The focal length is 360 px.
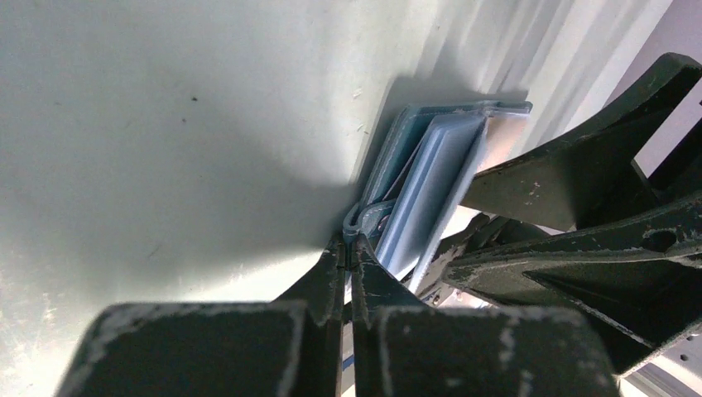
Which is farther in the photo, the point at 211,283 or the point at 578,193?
the point at 578,193

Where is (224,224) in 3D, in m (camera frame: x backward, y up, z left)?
(-0.098, -0.007, 0.036)

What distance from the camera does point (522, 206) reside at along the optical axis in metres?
0.203

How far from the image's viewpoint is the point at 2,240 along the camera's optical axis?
0.201 feet

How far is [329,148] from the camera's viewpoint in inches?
4.46

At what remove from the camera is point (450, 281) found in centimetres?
16.4

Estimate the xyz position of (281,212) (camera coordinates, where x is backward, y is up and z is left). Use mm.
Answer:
(-114, -4, 23)

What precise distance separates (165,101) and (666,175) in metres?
0.209

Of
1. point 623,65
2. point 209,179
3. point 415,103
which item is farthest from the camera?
point 623,65

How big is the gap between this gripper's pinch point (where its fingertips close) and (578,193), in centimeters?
13.2

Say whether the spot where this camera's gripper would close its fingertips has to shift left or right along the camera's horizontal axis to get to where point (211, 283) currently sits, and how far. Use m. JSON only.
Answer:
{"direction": "left", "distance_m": 0.041}

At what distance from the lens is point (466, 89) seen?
0.531ft

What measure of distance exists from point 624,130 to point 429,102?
0.333 ft

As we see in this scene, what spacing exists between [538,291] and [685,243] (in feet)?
0.173

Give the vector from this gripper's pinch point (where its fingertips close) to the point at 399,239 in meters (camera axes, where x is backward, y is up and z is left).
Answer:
(-0.003, 0.002, -0.021)

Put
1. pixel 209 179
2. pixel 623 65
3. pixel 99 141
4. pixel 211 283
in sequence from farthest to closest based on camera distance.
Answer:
1. pixel 623 65
2. pixel 211 283
3. pixel 209 179
4. pixel 99 141

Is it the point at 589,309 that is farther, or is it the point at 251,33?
the point at 589,309

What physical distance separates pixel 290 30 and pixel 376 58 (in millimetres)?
34

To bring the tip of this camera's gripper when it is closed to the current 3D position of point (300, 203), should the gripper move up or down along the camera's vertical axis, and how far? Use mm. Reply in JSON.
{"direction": "up", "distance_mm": 18}

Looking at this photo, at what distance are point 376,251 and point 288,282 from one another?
3.9 cm

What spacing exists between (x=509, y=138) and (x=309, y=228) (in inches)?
6.57

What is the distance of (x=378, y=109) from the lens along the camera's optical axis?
0.121m

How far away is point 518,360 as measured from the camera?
0.031 meters

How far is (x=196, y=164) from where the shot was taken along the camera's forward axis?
0.081 m

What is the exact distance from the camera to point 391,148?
12.9 cm

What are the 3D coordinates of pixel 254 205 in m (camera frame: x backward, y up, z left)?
(-0.103, -0.002, 0.029)

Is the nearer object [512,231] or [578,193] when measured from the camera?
[578,193]
